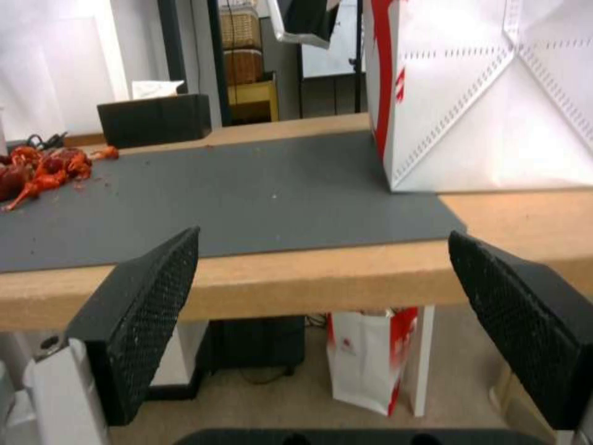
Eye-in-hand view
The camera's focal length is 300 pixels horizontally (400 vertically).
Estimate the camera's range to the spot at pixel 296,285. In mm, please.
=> 195
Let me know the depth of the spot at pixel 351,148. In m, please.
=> 0.471
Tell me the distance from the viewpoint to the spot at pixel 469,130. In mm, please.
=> 270
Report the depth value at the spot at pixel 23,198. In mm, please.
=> 400
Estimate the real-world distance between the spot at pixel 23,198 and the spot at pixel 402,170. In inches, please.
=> 19.1
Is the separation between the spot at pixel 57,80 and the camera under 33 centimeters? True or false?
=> false
